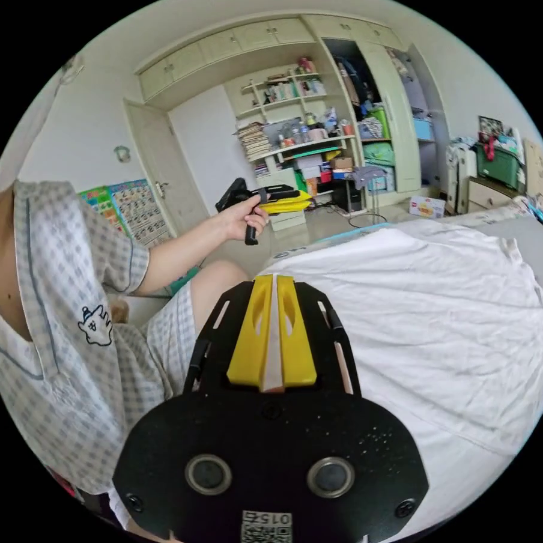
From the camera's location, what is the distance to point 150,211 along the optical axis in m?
1.557

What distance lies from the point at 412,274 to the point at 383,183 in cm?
273.9

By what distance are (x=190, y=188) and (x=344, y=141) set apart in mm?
2517

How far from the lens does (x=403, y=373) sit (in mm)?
181

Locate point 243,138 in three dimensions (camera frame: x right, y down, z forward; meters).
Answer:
(-0.365, -1.772, 1.873)

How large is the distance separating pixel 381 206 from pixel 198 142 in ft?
10.559

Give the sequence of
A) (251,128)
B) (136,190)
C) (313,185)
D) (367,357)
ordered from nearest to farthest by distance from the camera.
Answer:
(367,357) < (136,190) < (251,128) < (313,185)

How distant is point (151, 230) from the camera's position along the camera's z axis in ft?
5.082

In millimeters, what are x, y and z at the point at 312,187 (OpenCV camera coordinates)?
(640, -1329, 2495)

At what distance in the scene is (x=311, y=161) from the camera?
2.270 meters

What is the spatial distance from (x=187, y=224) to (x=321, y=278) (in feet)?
7.966

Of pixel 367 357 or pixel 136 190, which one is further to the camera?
pixel 136 190

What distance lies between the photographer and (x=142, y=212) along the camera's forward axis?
142.3cm

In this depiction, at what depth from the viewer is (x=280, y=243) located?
2.226 m

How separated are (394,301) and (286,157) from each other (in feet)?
7.915

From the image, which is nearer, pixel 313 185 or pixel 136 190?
pixel 136 190

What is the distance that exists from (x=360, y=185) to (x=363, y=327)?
1.864 metres

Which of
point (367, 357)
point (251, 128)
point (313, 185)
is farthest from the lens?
point (313, 185)

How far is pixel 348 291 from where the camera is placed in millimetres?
353

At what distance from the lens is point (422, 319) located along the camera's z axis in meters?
0.230

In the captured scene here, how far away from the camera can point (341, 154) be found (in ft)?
7.179

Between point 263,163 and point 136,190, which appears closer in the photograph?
point 136,190

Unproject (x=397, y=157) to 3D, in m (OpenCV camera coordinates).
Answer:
(1.842, -1.696, 1.776)
